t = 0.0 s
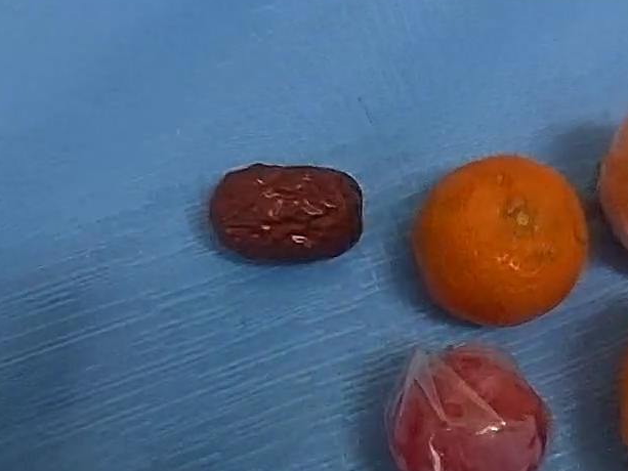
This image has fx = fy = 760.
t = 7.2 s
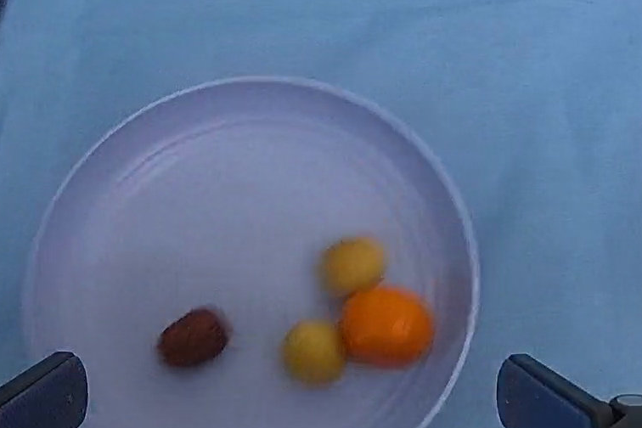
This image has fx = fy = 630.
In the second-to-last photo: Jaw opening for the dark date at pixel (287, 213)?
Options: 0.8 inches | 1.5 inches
0.8 inches
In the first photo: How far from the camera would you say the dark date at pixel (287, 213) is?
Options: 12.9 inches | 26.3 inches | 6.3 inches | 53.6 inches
6.3 inches
